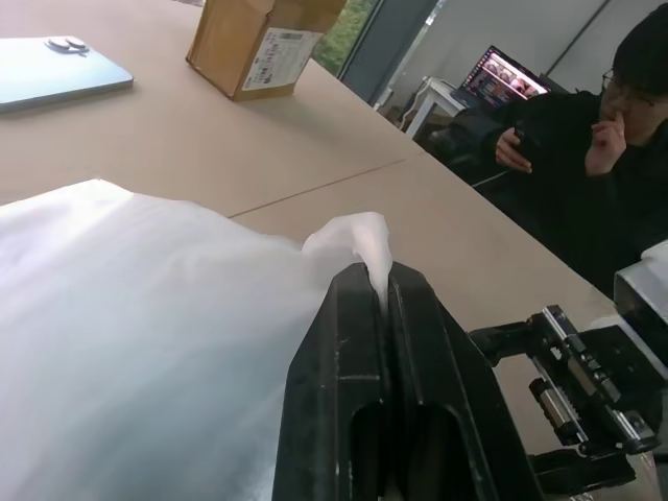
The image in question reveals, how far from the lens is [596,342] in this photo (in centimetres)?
16.8

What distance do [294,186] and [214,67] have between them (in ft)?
0.57

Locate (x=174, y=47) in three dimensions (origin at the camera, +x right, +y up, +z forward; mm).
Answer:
(-191, 245, 488)

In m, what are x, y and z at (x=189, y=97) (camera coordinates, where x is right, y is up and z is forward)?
(-0.149, 0.159, 0.421)

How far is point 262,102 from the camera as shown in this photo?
0.50 metres

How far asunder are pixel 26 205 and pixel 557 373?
251 mm

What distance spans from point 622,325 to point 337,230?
0.15m

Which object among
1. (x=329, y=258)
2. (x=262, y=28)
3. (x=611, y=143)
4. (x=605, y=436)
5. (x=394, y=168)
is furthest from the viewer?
(x=611, y=143)

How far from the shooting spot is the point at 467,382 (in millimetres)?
60

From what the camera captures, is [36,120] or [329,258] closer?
[329,258]

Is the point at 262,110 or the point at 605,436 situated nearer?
the point at 605,436

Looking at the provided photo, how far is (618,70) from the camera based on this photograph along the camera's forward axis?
0.87 meters

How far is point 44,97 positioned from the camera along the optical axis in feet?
1.00

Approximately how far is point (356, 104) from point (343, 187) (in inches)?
11.51

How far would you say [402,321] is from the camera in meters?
0.07

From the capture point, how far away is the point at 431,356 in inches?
2.47

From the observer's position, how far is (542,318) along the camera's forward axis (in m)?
0.18
